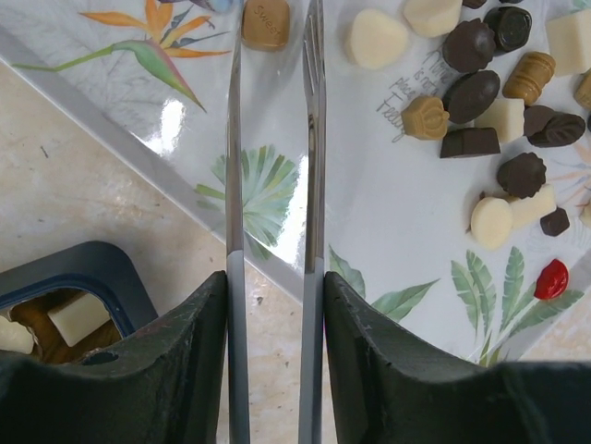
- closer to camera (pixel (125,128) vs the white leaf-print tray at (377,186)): pixel (125,128)
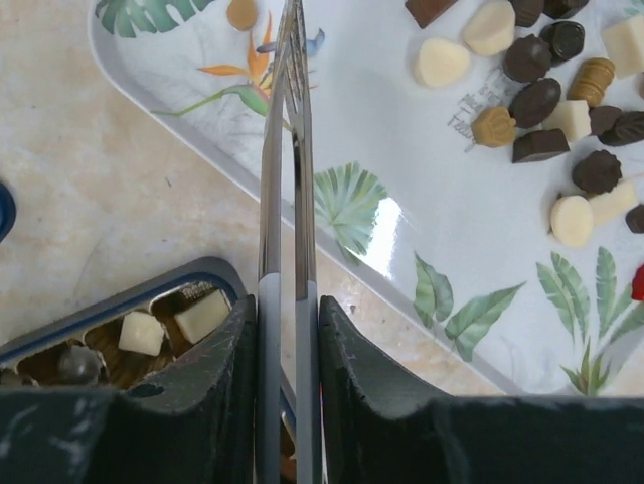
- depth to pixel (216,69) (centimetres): 28.0
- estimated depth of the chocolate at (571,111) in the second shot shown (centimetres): 29.1
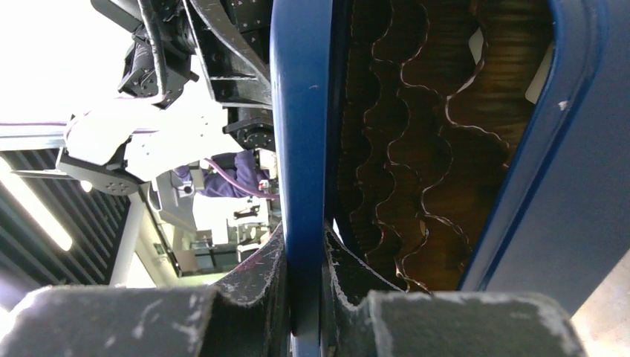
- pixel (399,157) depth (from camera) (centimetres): 18.2
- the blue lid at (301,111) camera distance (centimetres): 7.2
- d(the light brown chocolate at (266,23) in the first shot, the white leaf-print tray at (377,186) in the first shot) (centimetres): 11.9
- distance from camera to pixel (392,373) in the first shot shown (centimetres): 6.3
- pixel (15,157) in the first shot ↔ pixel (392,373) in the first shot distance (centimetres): 23.7
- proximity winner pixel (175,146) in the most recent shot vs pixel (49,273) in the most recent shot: pixel (175,146) in the most recent shot
